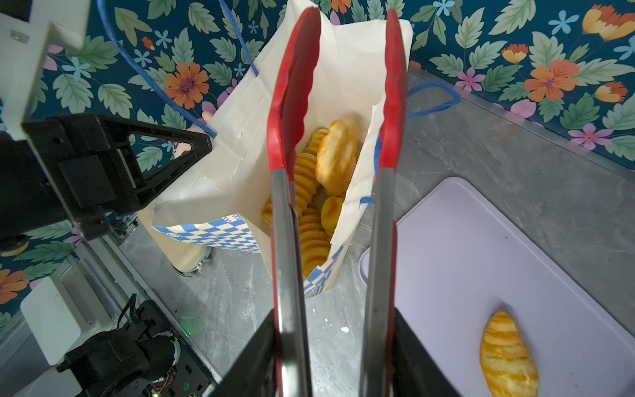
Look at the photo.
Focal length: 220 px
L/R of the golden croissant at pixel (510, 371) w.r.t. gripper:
Right
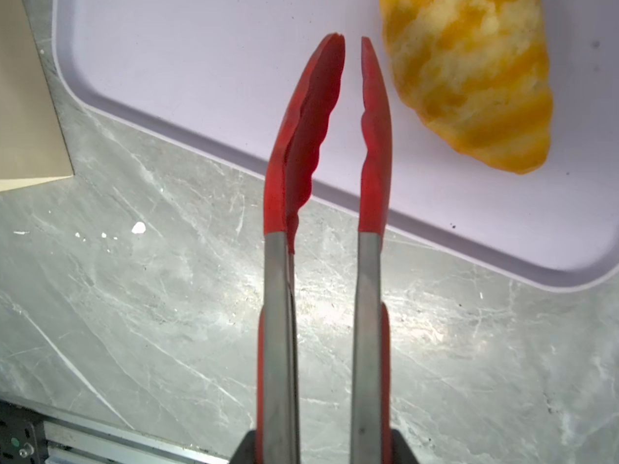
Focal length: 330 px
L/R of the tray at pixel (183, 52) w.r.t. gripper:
Left
